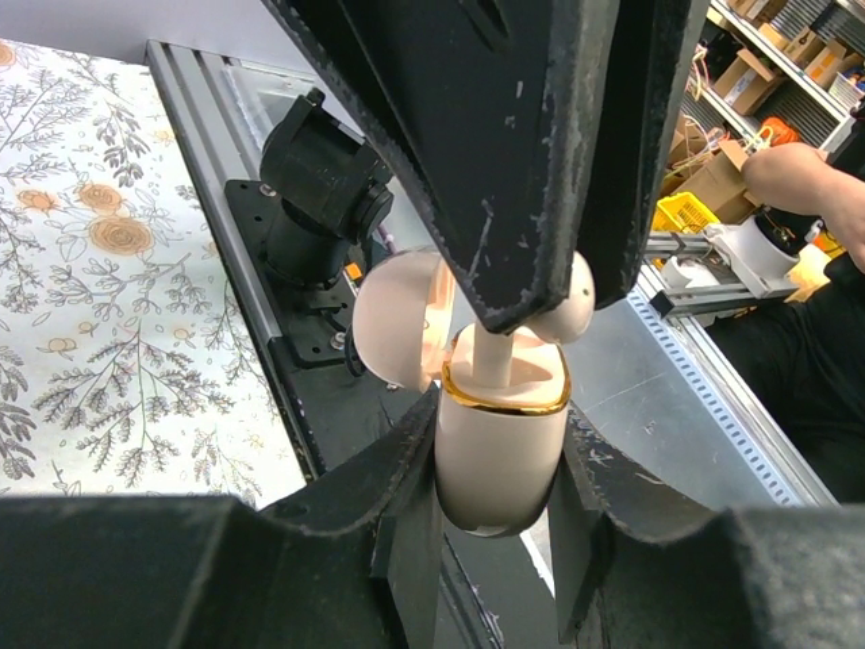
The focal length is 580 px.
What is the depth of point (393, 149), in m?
0.084
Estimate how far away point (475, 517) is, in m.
0.097
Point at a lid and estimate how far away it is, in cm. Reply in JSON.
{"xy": [403, 304], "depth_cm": 10.5}
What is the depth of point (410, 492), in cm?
8.6
